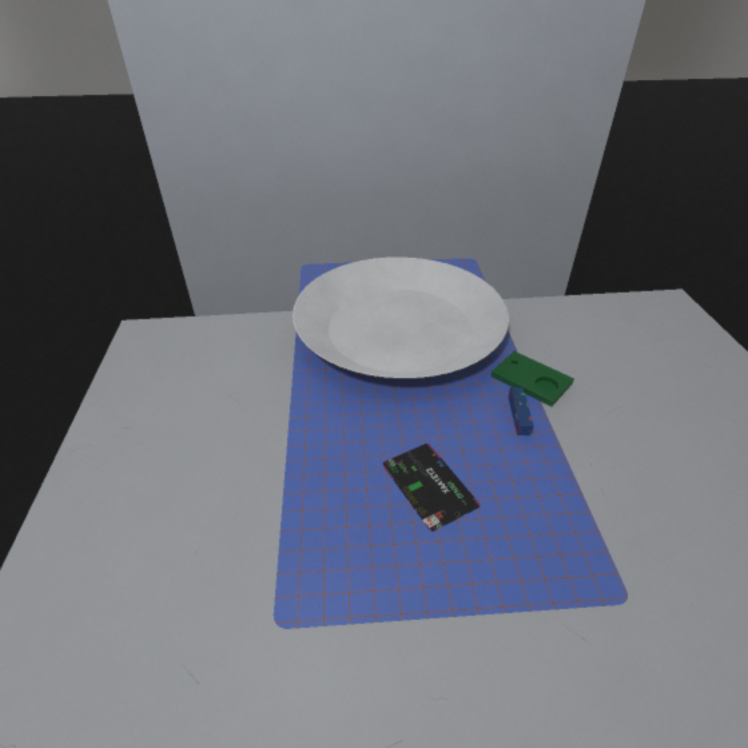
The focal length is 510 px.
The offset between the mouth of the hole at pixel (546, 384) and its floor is 6 mm.
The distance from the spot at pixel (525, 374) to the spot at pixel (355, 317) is 228 mm.
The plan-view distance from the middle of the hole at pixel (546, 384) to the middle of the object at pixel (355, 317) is 195 mm.
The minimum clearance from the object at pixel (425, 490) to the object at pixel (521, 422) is 83 mm.
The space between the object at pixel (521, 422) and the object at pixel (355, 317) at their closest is 43 mm.
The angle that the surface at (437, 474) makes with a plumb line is 90 deg.
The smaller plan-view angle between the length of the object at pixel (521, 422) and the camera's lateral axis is 88 deg.
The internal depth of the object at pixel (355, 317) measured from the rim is 28 mm.
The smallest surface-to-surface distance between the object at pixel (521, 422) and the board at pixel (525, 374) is 9 mm.
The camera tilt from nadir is 49 deg.
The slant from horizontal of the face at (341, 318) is 1 deg.
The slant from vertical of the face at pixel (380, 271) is 56 deg.
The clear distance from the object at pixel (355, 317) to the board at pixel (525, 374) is 23 mm.
